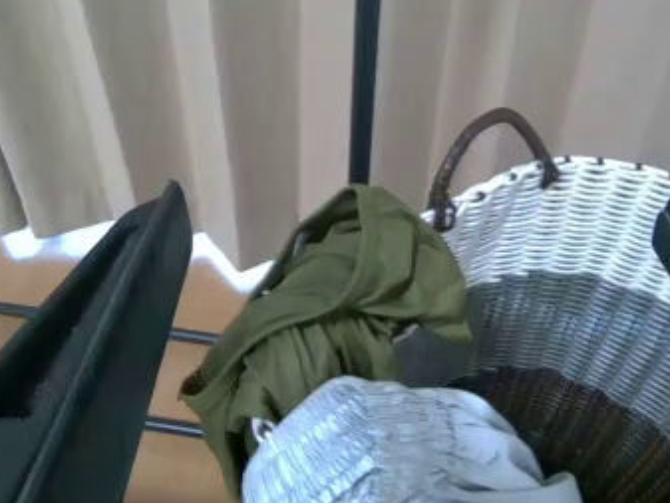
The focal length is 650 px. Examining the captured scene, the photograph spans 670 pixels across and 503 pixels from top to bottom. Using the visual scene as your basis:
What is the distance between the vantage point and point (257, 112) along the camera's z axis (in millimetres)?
919

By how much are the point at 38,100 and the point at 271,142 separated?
332 millimetres

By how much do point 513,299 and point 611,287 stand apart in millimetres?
106

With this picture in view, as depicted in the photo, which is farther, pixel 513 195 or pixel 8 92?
pixel 8 92

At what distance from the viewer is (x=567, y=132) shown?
0.87 m

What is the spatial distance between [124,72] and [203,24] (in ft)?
0.42

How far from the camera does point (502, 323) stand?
738 millimetres

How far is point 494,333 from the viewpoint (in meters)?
0.75

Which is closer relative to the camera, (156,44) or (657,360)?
(657,360)

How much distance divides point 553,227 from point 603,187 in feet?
0.21

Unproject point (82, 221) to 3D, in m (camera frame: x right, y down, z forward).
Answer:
(-0.413, -0.050, 1.099)

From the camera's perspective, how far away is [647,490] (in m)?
0.66

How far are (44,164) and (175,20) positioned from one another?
12.96 inches

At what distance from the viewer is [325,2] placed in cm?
79.5

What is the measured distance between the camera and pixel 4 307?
97.3 centimetres

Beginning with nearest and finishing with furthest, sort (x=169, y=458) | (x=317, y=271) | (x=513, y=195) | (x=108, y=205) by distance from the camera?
(x=317, y=271)
(x=513, y=195)
(x=169, y=458)
(x=108, y=205)

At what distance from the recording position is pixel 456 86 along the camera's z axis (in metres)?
0.86

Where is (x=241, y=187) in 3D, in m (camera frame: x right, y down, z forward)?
(-0.142, -0.099, 1.020)

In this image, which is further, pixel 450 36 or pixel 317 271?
pixel 450 36

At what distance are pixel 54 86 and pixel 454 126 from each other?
567 mm

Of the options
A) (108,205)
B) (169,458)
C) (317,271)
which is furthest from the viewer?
(108,205)

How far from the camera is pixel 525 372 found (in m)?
0.78

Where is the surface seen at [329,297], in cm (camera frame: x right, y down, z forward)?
(-0.2, 3.0, 43.5)
